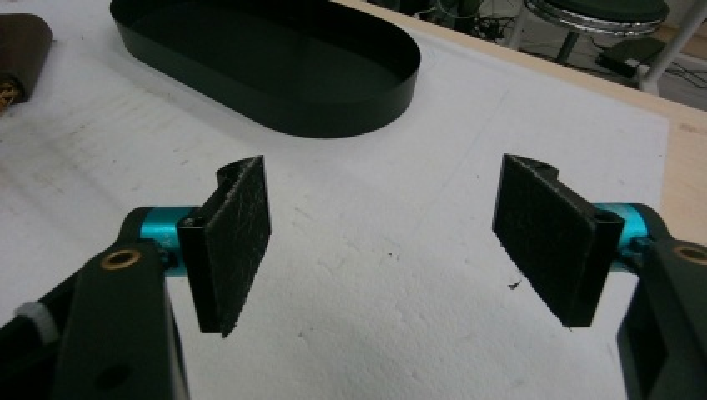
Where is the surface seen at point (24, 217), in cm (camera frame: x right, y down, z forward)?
(-18.2, 1.0, 19.9)

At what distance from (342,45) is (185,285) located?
26.7cm

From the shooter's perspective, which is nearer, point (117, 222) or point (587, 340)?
point (587, 340)

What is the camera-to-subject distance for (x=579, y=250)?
0.246ft

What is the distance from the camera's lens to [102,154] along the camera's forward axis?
234 millimetres

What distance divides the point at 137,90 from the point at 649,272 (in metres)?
0.328

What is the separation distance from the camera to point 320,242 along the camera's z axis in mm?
199

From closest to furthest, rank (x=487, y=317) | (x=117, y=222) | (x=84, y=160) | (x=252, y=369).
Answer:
(x=252, y=369) → (x=487, y=317) → (x=117, y=222) → (x=84, y=160)

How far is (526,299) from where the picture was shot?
183 millimetres

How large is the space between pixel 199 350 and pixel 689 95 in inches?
86.50

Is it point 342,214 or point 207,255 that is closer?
point 207,255

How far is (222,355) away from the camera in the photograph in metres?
0.157

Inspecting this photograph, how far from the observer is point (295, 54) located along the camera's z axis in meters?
0.336

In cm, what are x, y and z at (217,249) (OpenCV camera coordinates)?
(-2.9, 1.1, 7.8)

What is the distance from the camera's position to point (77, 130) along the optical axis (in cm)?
24.8

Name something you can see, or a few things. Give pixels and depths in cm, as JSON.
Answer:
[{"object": "brown rounded leather case", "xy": [20, 42], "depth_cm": 28.0}]

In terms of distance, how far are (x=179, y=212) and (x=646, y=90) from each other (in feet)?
6.416

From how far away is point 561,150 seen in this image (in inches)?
10.40
